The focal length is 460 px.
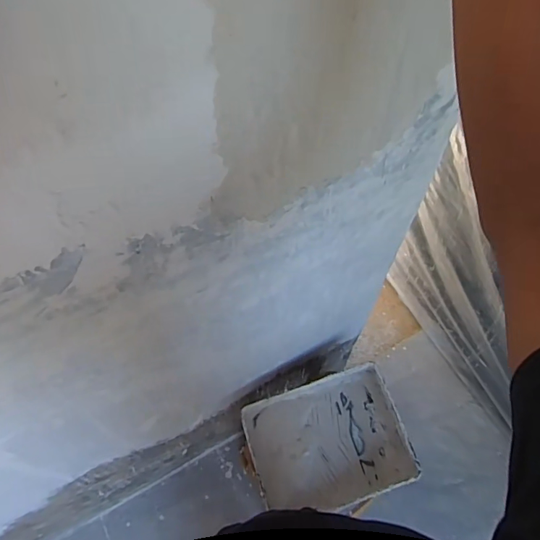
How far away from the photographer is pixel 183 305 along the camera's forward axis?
666 mm

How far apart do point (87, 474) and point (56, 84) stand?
96.2 cm

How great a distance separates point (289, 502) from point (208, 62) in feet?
3.071

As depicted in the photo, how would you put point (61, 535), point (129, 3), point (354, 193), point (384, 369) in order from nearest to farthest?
point (129, 3) → point (354, 193) → point (61, 535) → point (384, 369)

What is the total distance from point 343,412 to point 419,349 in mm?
635

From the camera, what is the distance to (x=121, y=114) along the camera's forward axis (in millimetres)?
385

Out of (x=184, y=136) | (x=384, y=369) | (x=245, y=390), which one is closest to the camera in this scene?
(x=184, y=136)

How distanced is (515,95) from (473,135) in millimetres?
39

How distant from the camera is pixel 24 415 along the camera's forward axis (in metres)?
0.691

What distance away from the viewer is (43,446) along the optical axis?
80.7 cm

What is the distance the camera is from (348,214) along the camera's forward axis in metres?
0.708

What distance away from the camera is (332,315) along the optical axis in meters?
1.022

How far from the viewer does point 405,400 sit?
4.989ft

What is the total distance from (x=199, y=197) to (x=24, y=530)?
3.677 feet

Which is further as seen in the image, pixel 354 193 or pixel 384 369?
pixel 384 369

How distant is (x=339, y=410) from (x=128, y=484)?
63.5 cm

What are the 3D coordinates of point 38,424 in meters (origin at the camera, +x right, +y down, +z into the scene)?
(-0.371, 0.247, 0.733)

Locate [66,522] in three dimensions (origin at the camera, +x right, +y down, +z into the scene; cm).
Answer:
(-56.2, 69.8, 126.7)

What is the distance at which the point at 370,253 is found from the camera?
860 millimetres

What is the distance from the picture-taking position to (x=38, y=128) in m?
0.355

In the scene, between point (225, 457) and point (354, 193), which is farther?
point (225, 457)

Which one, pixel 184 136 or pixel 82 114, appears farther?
pixel 184 136

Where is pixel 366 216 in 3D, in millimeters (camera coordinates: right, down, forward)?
(157, -86, 744)
